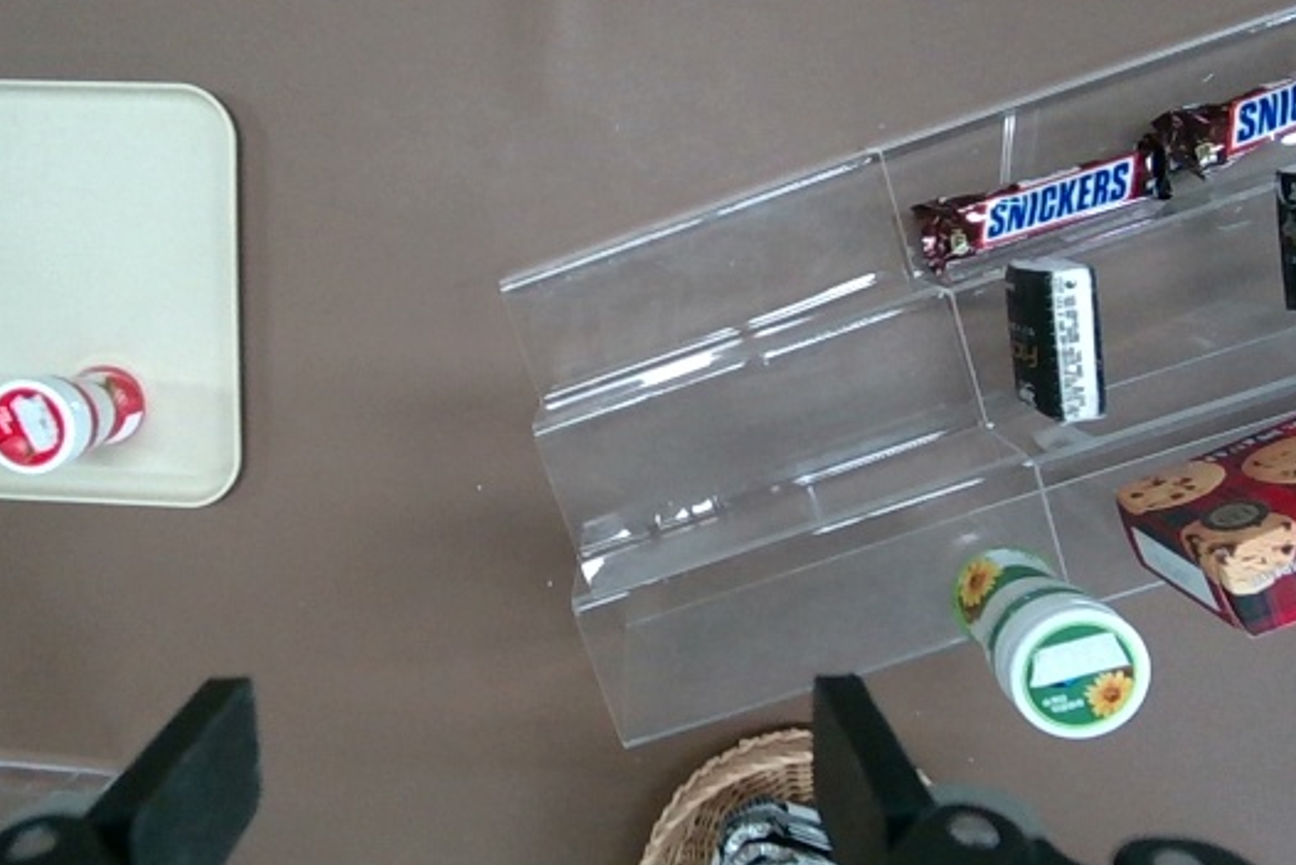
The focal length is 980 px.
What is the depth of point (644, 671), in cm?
52.0
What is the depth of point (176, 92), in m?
0.578
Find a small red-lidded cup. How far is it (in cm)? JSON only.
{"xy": [40, 420], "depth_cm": 52.2}
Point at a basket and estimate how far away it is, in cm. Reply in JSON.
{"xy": [769, 765], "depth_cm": 56.9}
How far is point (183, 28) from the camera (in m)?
0.575
